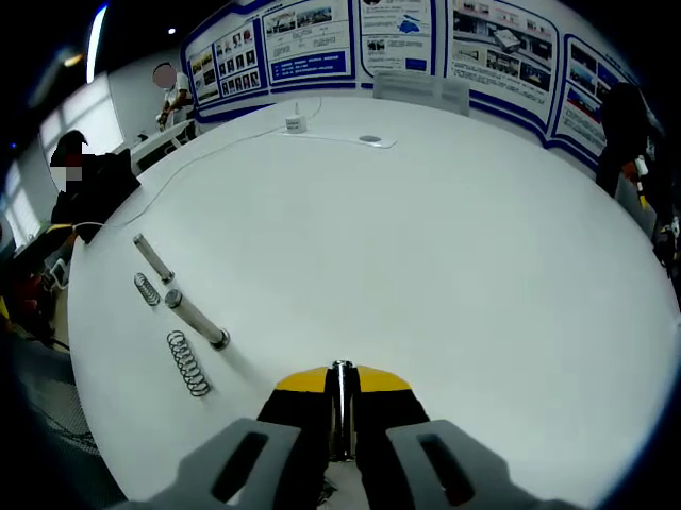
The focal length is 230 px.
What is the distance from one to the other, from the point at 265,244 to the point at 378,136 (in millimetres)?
323

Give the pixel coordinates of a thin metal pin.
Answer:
[341,408]

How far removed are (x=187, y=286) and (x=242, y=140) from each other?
1.400 feet

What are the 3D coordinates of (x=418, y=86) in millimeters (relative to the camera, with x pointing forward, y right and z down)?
(689, 313, -746)

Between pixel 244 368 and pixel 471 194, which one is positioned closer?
pixel 244 368

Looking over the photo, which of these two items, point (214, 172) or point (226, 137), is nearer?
point (214, 172)

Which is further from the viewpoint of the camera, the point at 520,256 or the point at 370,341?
the point at 520,256

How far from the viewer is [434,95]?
69.1 centimetres

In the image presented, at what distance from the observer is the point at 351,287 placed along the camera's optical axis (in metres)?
0.16

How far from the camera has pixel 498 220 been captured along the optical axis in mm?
208

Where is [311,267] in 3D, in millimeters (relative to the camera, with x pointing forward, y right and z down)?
(175, -26, 3)

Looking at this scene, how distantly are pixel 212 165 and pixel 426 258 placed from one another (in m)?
0.42

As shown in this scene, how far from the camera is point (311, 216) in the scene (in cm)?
21.8

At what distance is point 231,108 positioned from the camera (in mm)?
2543

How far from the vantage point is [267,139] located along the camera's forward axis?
412mm

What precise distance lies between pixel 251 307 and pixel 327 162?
0.783 feet

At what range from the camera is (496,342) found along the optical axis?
124 millimetres

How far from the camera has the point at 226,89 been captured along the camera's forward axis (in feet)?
7.41
